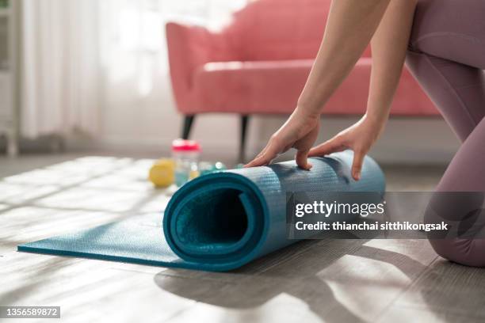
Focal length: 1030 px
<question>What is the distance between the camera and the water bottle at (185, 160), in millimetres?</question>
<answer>Roughly 3628 millimetres.</answer>
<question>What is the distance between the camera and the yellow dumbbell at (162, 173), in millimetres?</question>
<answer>Roughly 3489 millimetres.</answer>
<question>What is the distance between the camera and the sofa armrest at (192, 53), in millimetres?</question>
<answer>Roughly 4331 millimetres.</answer>
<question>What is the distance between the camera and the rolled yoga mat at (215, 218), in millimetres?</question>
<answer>Roughly 2406 millimetres.</answer>
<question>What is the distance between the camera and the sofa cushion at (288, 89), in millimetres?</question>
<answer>Roughly 4134 millimetres.</answer>
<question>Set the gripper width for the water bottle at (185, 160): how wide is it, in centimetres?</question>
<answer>Probably around 8.5 centimetres.</answer>
